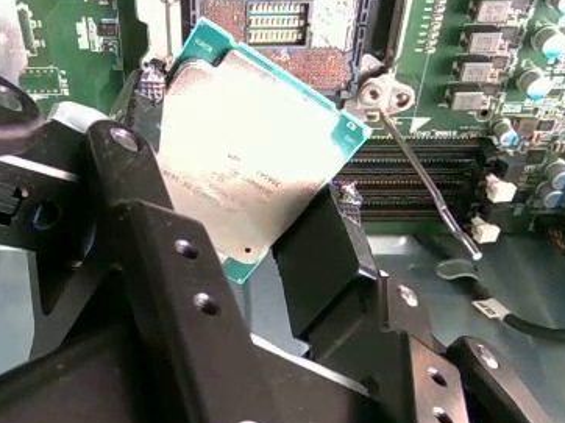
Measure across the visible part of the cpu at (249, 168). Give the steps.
Actual span ≈ 4.2 cm
Opposite edges: (163, 111), (304, 205)
Span in pixels = √((304 − 163)² + (205 − 111)²) = 169 px
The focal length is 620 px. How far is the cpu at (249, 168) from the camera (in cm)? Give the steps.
Depth = focal length × actual span ÷ span in pixels = 620 × 4.2 ÷ 169 = 15.4 cm
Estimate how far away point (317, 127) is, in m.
0.145
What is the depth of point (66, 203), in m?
0.116
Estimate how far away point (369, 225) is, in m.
0.265
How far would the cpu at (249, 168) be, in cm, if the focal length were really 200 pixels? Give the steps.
Depth = focal length × actual span ÷ span in pixels = 200 × 4.2 ÷ 169 = 5.0 cm
